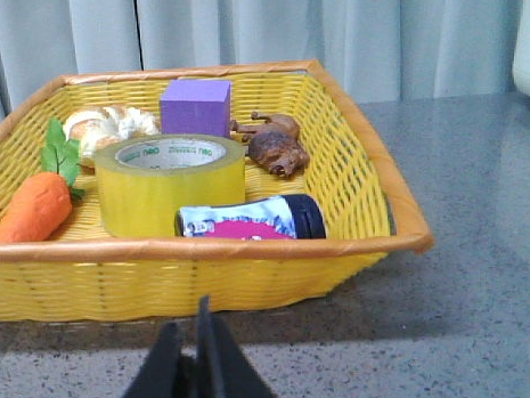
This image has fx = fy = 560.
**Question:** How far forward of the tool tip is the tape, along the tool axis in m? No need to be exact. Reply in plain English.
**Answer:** Measured along the approach axis, the fingertips are short of the tape by 0.25 metres.

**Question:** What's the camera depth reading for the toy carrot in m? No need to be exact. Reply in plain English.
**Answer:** The toy carrot is at a depth of 0.39 metres.

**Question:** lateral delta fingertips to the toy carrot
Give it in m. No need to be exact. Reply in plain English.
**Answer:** Centering the tool tip on the toy carrot calls for a sideways translation of 0.10 metres left.

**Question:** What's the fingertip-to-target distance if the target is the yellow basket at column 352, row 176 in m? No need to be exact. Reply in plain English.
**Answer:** Right now, the yellow basket is 0.27 metres from the gripper tips.

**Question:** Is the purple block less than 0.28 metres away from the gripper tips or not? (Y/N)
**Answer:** N

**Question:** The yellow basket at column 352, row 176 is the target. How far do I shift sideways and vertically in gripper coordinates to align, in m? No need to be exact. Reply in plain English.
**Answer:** To line the gripper up with the yellow basket at column 352, row 176 in its own frame, it should move 0.10 metres right and 0.04 metres down.

